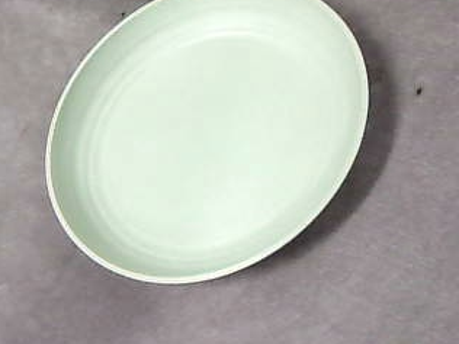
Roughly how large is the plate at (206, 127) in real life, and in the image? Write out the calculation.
True size ~ 19.5 cm
Edge pixels: (84, 252), (330, 7)
Size in the image = sqrt((330 - 84)**2 + (252 - 7)**2) = 347 px
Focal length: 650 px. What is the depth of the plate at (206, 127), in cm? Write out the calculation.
Distance from the camera = focal length * true size / size in the image = 650 * 19.5 / 347 = 36.5 cm
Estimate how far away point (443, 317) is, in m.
0.31
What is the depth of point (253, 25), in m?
0.40
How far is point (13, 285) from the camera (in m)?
0.43
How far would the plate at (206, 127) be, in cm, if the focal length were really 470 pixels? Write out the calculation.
Distance from the camera = focal length * true size / size in the image = 470 * 19.5 / 347 = 26.4 cm
